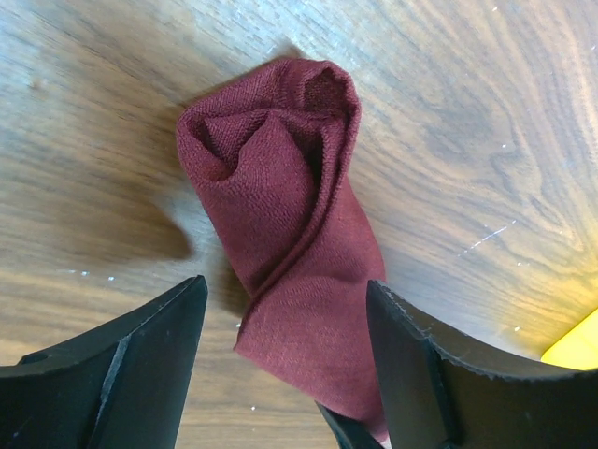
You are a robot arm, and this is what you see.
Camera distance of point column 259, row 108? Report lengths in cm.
12.7 cm
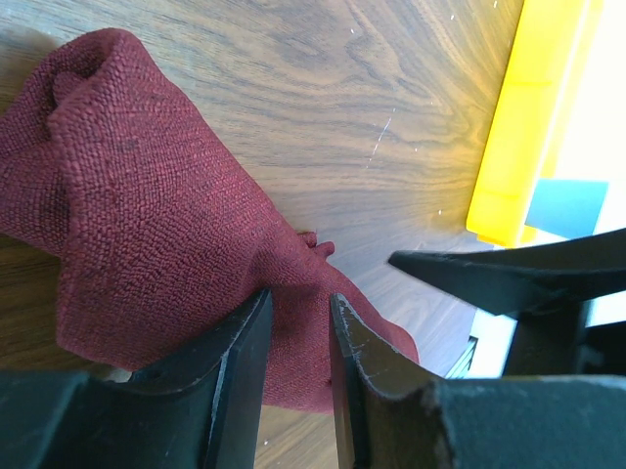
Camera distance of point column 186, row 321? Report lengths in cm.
11.3 cm
